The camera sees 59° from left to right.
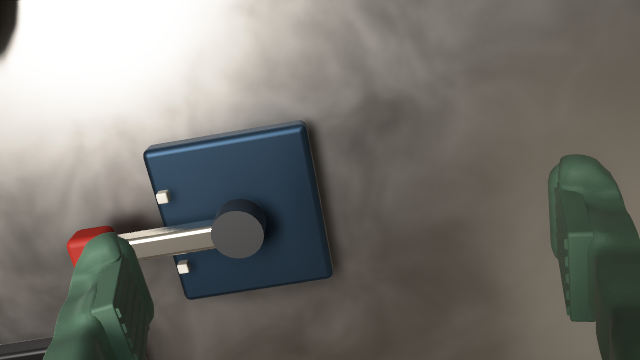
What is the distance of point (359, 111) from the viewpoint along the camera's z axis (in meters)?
0.308

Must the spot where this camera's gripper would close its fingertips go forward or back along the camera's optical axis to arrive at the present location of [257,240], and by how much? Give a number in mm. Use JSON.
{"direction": "forward", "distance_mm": 123}

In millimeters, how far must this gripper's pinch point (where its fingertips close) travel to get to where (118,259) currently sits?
66

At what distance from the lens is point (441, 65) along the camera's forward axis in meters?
0.300

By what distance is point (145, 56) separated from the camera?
29.6 cm

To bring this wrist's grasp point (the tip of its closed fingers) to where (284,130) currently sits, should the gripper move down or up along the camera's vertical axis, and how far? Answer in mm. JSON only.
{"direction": "up", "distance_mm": 45}

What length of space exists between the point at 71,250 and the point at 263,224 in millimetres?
101

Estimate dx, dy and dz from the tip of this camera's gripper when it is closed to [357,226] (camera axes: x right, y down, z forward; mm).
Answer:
(16, 9, 158)

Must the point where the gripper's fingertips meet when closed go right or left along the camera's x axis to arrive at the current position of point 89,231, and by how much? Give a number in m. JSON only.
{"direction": "left", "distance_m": 0.130}

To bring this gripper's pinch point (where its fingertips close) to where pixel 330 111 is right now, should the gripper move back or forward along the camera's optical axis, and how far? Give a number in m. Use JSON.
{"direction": "forward", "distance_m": 0.133}

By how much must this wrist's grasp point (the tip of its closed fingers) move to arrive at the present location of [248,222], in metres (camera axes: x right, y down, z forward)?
(-0.044, 0.004, 0.119)

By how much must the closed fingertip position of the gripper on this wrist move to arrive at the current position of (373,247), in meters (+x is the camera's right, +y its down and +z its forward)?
(0.026, 0.022, 0.163)

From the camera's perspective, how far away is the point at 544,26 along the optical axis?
0.962 ft

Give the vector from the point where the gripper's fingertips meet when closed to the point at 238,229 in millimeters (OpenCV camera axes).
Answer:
(-49, 7, 120)

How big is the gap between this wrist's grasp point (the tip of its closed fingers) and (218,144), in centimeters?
14.2

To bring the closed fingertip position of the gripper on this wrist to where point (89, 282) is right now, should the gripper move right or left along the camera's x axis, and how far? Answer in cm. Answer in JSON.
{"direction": "left", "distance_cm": 7.0}

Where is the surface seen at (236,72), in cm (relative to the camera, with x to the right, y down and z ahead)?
(-4.4, -5.7, 30.0)

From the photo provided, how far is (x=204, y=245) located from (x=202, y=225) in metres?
0.011

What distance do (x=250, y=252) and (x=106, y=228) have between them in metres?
0.079

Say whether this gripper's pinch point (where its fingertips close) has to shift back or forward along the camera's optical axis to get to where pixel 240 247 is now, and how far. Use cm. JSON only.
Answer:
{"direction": "forward", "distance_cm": 12.4}
